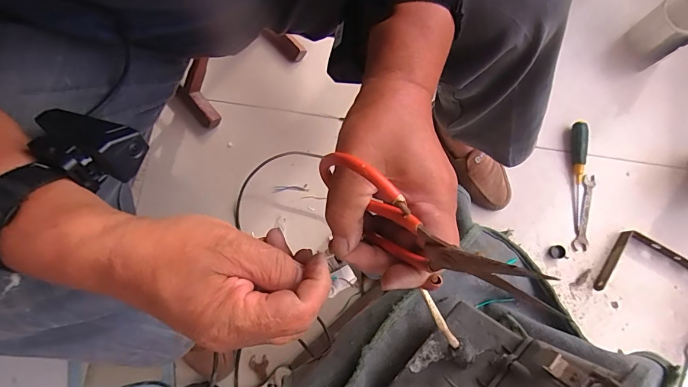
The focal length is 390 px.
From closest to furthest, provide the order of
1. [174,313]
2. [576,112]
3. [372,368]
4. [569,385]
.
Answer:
[174,313], [569,385], [372,368], [576,112]

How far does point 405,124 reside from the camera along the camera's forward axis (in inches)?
9.54

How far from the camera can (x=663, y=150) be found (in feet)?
2.697

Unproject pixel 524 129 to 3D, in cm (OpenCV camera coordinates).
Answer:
(25.4, -8.9, 54.0)

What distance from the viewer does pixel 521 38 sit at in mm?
353

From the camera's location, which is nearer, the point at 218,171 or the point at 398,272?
the point at 398,272

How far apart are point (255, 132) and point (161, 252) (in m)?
0.645

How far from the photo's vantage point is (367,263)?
25.6 cm

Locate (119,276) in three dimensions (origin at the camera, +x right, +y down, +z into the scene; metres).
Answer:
(-0.125, 0.046, 0.214)

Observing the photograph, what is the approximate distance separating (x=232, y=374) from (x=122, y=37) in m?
0.604

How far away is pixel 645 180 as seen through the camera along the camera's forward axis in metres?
0.798

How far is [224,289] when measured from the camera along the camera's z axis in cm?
21.4

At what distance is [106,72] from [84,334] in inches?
10.77

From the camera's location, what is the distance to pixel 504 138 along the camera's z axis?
0.573m

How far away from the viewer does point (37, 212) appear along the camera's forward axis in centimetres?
21.4

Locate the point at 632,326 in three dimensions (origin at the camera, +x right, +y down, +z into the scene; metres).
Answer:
(0.548, 0.254, 0.733)

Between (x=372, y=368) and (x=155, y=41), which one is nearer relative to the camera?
(x=155, y=41)

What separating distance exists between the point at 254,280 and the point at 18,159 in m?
0.165

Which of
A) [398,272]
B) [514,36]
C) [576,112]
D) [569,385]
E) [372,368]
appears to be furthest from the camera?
[576,112]

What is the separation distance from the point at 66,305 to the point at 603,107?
1004 mm

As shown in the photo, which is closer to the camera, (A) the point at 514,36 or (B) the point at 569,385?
(B) the point at 569,385

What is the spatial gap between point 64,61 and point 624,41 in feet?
3.682

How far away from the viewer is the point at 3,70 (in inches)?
12.11
